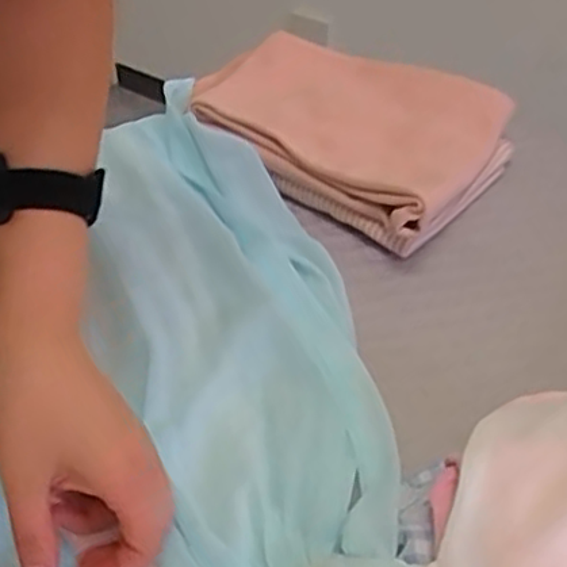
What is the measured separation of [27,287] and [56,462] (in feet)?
0.277

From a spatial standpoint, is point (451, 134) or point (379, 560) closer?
point (379, 560)

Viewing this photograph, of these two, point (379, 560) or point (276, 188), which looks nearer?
point (379, 560)

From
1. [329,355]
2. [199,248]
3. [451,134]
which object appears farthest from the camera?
[451,134]

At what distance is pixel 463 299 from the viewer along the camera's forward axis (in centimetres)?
60.9

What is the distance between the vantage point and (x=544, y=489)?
377 mm

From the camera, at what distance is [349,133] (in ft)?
2.237

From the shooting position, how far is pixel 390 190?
0.607m

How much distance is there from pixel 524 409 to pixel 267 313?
0.200 m

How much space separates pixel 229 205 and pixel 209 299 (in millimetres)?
108

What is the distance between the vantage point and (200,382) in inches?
20.06

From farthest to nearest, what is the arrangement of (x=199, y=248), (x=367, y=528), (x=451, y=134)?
1. (x=451, y=134)
2. (x=199, y=248)
3. (x=367, y=528)

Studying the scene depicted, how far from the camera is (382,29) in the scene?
4.121ft

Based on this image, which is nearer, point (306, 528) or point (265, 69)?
point (306, 528)

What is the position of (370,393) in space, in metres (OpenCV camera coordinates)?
(0.056, 0.072, 0.514)

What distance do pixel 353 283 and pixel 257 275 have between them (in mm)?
83

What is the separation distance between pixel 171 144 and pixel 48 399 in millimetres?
371

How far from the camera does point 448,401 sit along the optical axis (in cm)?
54.2

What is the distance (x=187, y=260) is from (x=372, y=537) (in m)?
0.270

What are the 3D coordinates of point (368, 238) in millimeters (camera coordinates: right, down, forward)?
(69, -36, 641)

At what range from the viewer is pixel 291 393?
509 millimetres

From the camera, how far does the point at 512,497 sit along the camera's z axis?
14.88 inches

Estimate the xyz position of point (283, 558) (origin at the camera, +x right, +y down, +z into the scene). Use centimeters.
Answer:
(0.0, 14.8, 42.2)
